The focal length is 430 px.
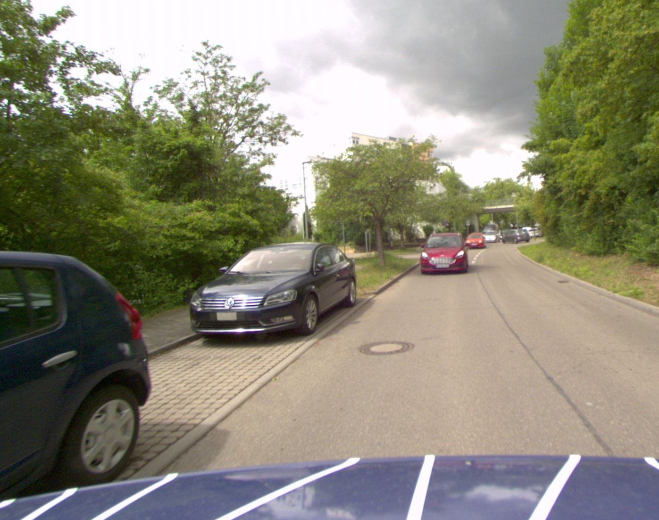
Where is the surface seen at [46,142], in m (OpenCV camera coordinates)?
(-3.95, -1.74, 7.42)

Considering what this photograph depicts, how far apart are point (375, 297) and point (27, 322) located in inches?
364

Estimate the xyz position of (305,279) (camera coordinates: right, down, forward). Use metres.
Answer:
(-0.29, 0.31, 7.47)

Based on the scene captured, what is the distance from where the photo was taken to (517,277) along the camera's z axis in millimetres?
14216

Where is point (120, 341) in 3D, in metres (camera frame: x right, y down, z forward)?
(-1.36, 0.55, 3.43)

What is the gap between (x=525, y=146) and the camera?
1879 cm

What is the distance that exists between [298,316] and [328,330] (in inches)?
58.2

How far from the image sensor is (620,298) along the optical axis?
7.90m

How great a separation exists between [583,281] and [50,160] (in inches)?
453

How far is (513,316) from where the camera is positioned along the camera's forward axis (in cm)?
789

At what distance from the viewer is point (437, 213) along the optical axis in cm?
3836

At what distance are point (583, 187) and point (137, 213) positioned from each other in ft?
42.8

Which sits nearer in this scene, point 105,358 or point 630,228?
point 105,358

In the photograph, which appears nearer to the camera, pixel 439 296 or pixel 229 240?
pixel 439 296

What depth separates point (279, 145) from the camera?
28886 mm

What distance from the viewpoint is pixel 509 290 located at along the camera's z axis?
11.4 m

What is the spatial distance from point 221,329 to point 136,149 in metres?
8.90

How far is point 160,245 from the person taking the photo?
12599 mm

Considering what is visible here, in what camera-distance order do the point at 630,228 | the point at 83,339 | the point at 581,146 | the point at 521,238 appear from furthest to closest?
the point at 521,238 > the point at 581,146 > the point at 630,228 > the point at 83,339

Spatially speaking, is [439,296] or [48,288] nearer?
[48,288]

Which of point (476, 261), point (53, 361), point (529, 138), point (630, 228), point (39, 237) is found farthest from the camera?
point (476, 261)

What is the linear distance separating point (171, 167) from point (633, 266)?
48.9 feet

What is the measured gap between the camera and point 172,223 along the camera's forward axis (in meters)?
13.7
